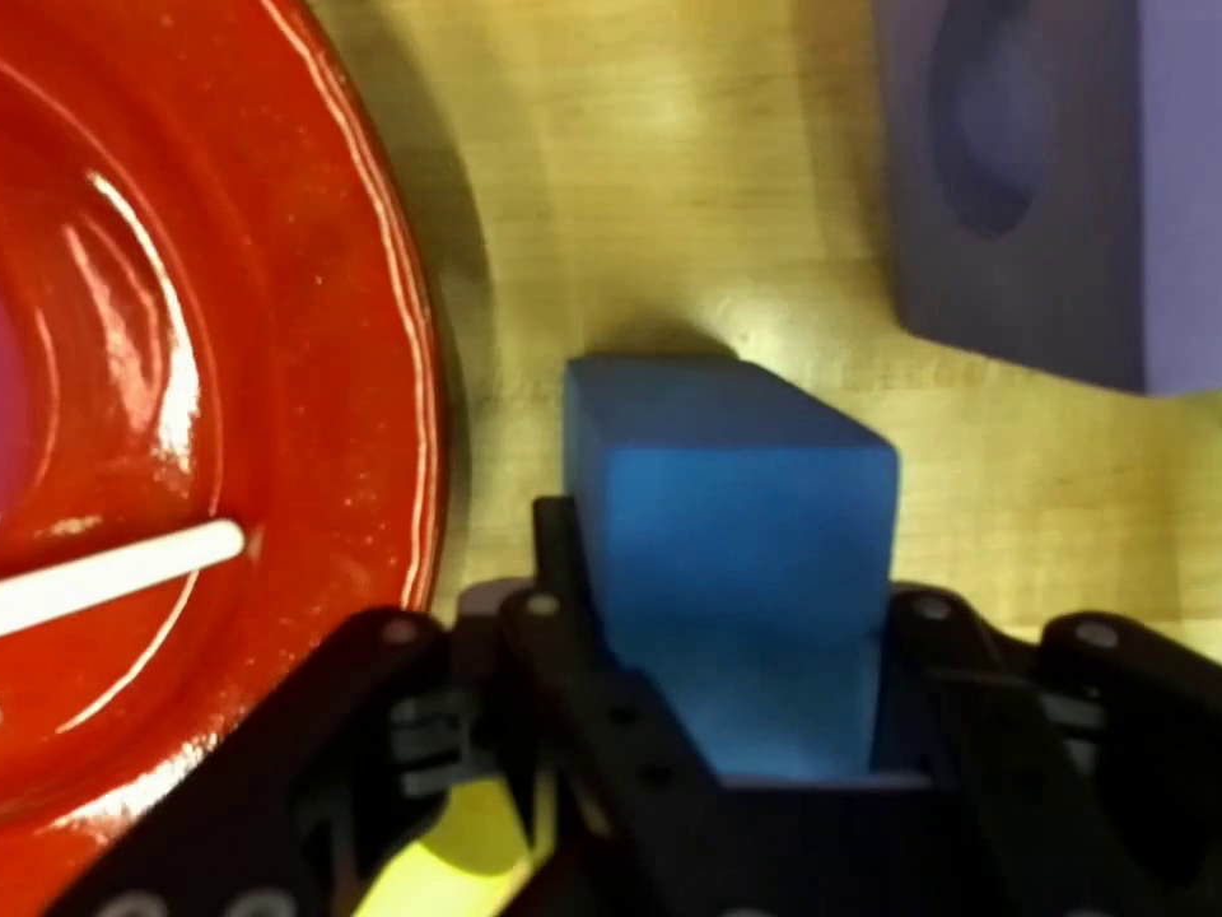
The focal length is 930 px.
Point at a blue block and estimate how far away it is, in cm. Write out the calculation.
Location: (731, 482)
Opposite edges: (588, 566), (889, 570)
Size in the image = sqrt((889 - 588)^2 + (570 - 566)^2) = 301 px
True size ≈ 3.9 cm
Depth = focal length * true size / size in the image = 930 * 3.9 / 301 = 12.0 cm
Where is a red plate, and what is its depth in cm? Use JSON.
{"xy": [131, 138], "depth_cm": 17.4}
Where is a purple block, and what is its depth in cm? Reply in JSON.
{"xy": [1109, 122], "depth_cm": 11.0}
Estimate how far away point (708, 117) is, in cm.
17.7
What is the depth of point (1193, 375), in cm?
11.1
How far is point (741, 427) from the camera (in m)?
0.129
